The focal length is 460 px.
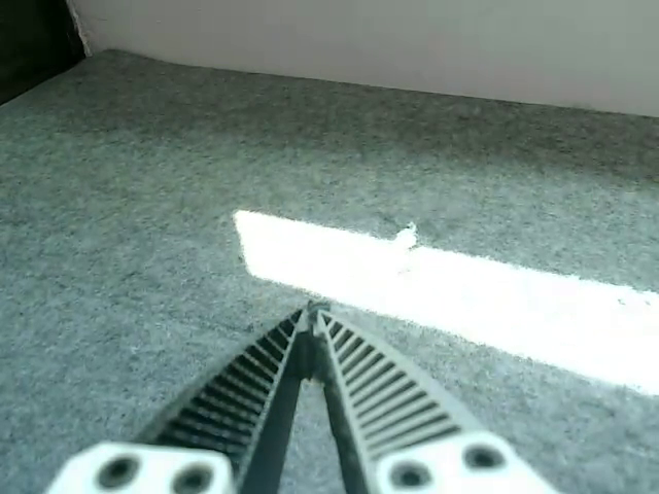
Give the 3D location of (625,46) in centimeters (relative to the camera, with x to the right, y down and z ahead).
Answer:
(23.2, -15.6, 36.4)

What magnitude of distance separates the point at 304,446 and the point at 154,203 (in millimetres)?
209

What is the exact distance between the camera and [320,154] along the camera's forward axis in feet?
1.22

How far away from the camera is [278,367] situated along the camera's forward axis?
0.355 feet

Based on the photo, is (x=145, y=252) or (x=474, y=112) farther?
(x=474, y=112)

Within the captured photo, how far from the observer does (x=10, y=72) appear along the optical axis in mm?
469

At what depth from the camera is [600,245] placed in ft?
0.94

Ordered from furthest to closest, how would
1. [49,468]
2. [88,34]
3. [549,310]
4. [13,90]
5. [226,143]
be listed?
[88,34]
[13,90]
[226,143]
[549,310]
[49,468]

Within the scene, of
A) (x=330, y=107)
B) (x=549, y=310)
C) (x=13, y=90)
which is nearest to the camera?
(x=549, y=310)

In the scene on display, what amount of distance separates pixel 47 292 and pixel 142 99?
251 millimetres

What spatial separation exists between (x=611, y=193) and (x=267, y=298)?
245 mm

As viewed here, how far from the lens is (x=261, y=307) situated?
0.848ft

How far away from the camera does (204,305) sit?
261 mm

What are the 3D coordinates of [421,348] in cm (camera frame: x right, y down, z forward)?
(4.7, 5.2, 23.5)

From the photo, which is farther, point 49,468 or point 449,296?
point 449,296

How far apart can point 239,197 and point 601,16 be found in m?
0.31

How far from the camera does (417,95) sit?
1.443 ft

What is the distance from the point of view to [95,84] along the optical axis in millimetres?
484

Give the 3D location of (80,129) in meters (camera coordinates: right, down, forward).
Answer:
(-0.221, -0.104, 0.416)

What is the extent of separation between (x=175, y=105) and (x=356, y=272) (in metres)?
0.28

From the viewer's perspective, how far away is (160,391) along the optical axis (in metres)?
0.22

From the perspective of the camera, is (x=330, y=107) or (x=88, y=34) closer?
(x=330, y=107)

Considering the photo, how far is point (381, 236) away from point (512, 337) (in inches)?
3.92
